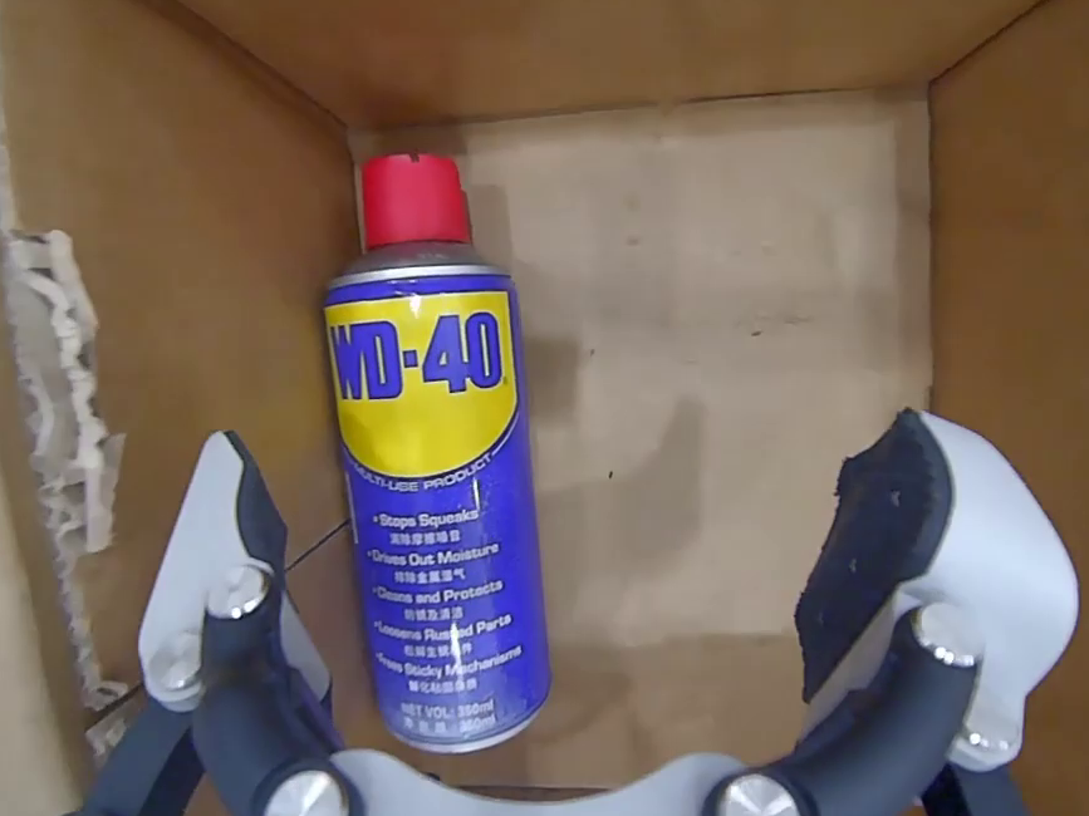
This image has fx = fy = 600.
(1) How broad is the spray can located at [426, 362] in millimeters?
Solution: 60 millimetres
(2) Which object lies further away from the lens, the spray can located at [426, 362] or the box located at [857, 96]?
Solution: the box
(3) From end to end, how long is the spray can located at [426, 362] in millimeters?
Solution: 196 millimetres
